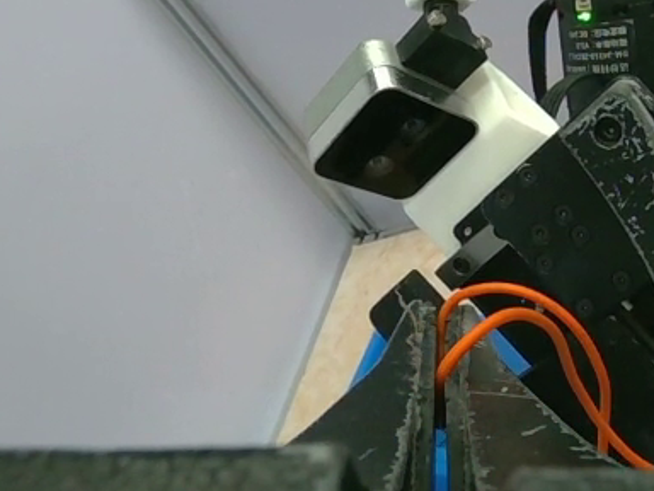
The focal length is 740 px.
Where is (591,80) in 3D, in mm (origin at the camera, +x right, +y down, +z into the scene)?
(99, -62, 263)

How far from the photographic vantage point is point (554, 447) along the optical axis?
0.08 metres

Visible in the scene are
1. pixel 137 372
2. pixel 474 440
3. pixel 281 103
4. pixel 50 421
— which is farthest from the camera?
pixel 281 103

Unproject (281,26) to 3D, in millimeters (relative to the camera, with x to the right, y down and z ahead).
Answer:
(-56, -286, 974)

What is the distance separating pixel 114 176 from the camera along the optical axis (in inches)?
34.90

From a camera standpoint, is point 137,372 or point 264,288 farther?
point 264,288

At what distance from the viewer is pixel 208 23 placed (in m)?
1.01

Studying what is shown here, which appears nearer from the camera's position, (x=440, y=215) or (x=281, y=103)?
(x=440, y=215)

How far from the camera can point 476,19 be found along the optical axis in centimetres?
86.9

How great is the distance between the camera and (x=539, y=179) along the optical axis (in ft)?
0.68

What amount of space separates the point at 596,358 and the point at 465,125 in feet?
0.27

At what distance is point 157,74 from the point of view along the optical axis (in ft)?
3.16

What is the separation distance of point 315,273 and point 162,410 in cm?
32.9

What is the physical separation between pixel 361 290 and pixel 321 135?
0.84 meters

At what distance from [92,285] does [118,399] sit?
12.5cm

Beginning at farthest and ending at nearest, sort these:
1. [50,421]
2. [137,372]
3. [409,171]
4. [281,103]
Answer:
[281,103] > [137,372] > [50,421] > [409,171]

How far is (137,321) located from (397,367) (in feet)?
2.60

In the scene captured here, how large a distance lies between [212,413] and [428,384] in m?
0.85

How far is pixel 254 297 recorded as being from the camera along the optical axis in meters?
1.01

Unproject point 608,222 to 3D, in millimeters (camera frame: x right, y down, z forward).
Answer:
(80, -7, 201)

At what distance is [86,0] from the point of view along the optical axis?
906 mm

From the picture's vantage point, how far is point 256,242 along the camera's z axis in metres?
1.03

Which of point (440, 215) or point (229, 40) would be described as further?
point (229, 40)
